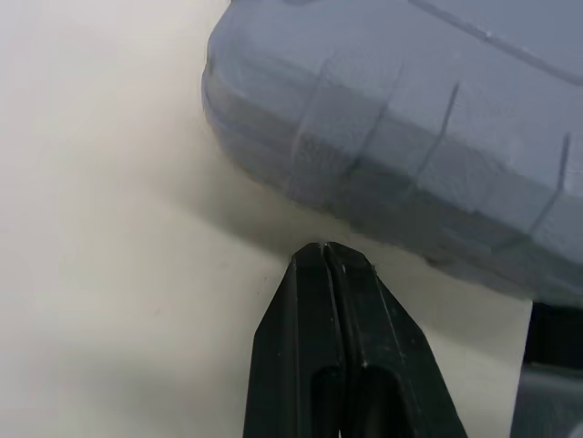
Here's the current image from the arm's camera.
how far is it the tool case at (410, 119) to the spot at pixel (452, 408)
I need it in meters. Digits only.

0.046

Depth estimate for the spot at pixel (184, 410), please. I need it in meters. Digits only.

0.082

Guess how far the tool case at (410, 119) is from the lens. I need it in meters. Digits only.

0.058

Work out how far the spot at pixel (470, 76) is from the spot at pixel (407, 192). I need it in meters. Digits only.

0.023

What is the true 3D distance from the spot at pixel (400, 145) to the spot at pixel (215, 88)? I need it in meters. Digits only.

0.035

